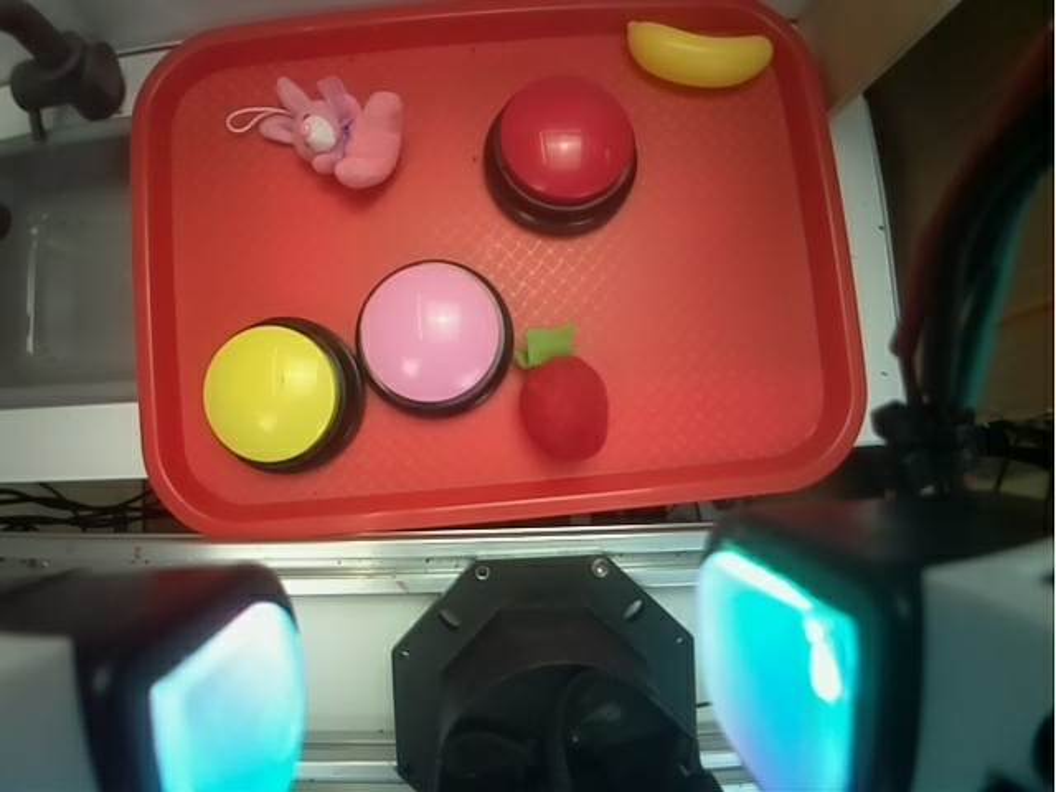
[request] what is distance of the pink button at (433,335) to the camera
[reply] Around 27.9 cm
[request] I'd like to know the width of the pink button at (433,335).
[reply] Around 8.1 cm
